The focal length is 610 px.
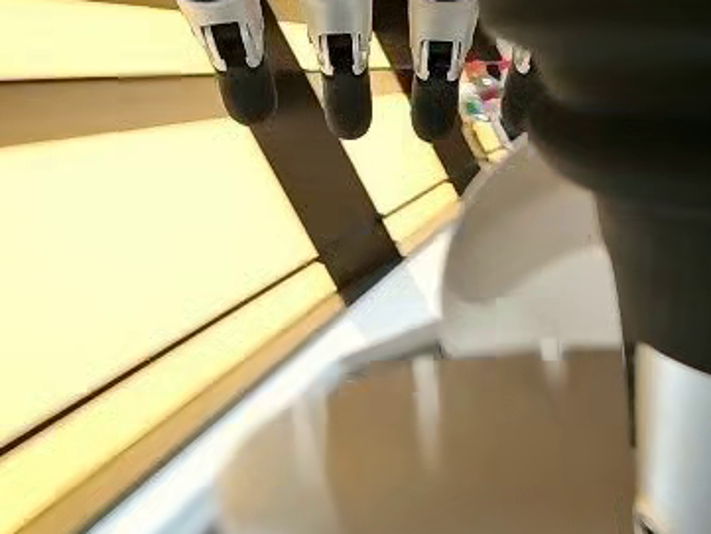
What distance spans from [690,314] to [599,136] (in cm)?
2.1

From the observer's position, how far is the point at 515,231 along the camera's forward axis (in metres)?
0.345

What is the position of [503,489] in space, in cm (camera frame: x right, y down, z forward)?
(3.0, 4.5, 12.6)

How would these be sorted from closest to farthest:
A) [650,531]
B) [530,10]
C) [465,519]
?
[530,10]
[650,531]
[465,519]

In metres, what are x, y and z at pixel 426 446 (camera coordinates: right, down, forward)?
(0.016, 0.039, 0.137)

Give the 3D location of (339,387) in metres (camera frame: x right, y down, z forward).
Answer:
(-0.004, 0.029, 0.151)

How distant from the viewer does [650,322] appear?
66mm

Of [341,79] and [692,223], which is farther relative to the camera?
[341,79]

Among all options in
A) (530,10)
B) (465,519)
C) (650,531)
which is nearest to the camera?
(530,10)

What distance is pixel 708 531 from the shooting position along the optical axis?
0.075m

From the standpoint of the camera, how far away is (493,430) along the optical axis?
0.131 metres

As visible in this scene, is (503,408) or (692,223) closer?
(692,223)

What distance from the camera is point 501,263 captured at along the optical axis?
1.150ft

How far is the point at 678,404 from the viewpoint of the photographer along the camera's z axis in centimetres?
6.9

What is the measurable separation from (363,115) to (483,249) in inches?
7.71

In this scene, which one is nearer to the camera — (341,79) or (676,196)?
(676,196)

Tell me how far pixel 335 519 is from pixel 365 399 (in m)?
0.026

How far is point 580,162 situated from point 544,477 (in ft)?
0.276

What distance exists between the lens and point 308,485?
0.147 metres

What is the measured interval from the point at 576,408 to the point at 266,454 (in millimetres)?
76

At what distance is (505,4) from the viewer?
5.5 cm

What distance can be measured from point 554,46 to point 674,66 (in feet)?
0.033

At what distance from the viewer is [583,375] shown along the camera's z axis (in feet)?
0.412
